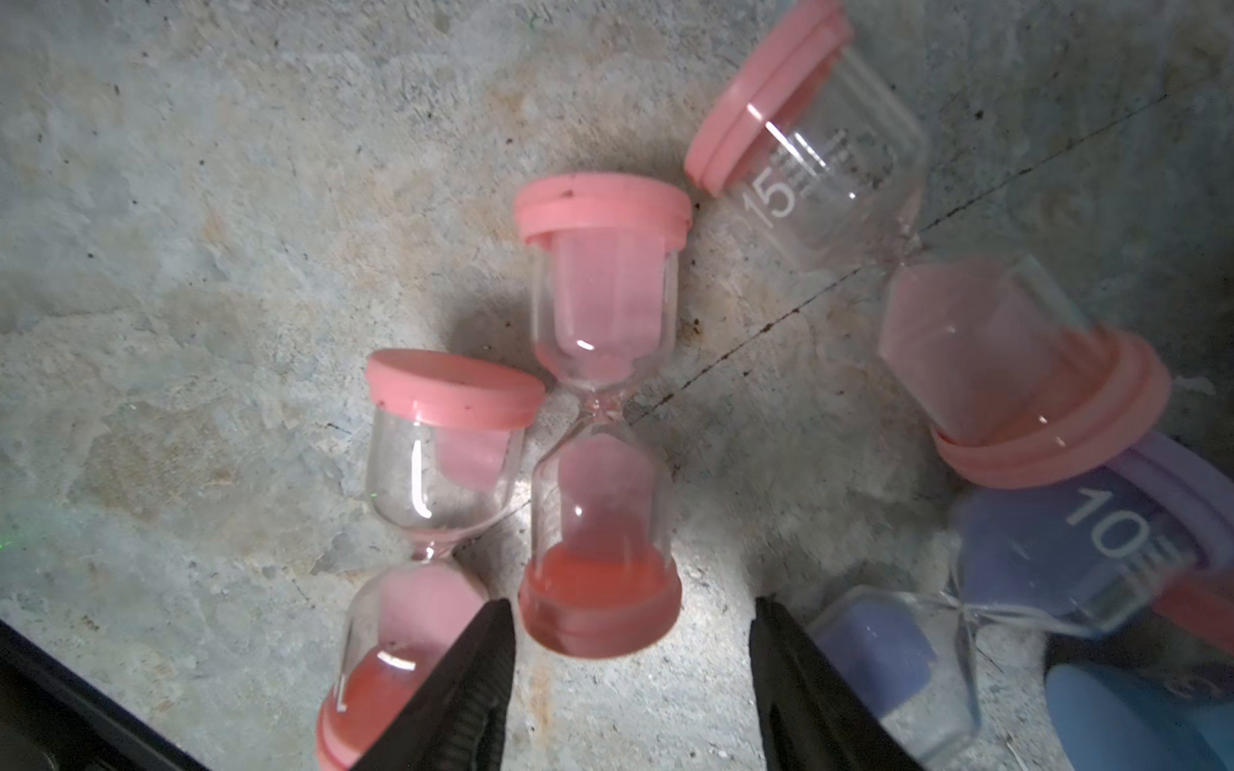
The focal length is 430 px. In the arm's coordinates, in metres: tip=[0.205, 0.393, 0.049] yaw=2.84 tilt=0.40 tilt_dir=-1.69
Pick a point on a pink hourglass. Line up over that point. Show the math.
Pink hourglass: at (605, 300)
Where the gripper would land: (630, 627)
Gap right in the image ≈ -0.006 m
Gap up in the image ≈ 0.067 m
Image right, in the arm's axes = (cos(yaw), sin(yaw)) = (cos(2.84), sin(2.84)) = (-0.955, 0.297)
Image up, in the arm's axes = (-sin(yaw), cos(yaw)) = (-0.297, -0.955)
Move = gap right · image right + gap up · image up = -0.006 · (-0.955, 0.297) + 0.067 · (-0.297, -0.955) = (-0.014, -0.066) m
Goal = tip + move = (0.205, 0.393) + (-0.014, -0.066) = (0.191, 0.327) m
Length of the move = √((-0.014)² + (-0.066)²) = 0.067 m
Lined up already (within 0.02 m)? 0.067 ≥ 0.02, so no
